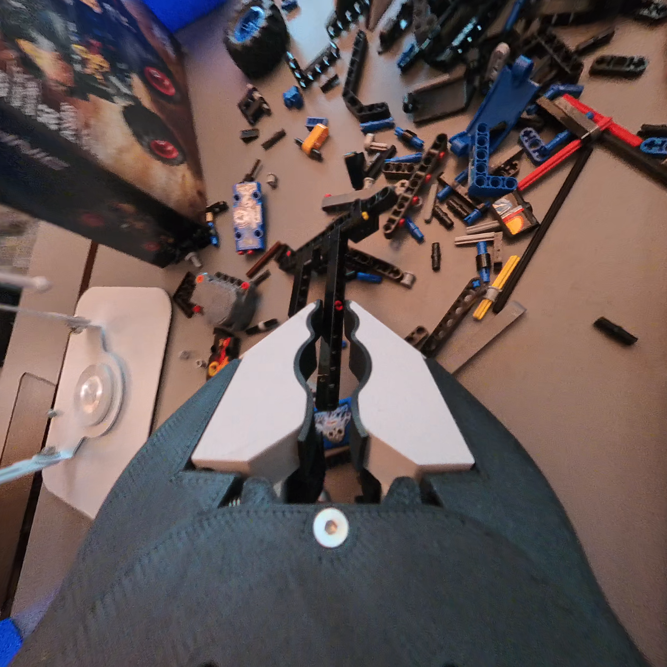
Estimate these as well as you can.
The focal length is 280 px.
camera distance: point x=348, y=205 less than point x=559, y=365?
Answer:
No
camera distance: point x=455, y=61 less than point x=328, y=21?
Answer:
Yes
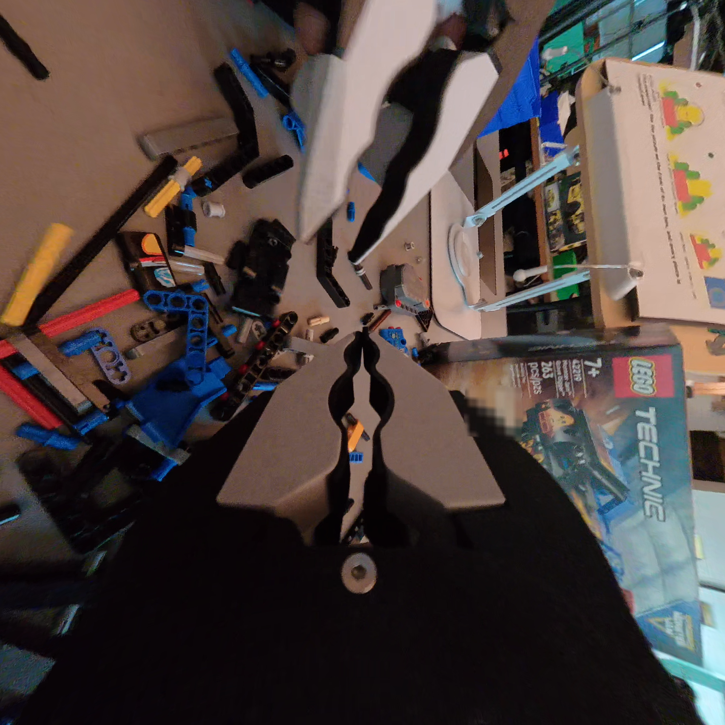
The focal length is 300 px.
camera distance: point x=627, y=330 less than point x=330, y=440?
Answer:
No
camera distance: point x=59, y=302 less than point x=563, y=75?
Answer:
Yes
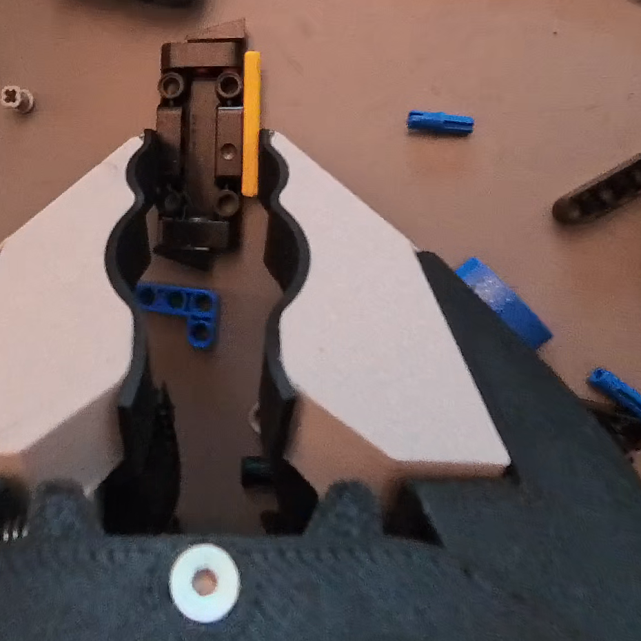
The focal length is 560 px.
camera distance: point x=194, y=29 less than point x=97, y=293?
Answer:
No
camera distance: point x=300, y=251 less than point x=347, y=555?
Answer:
No
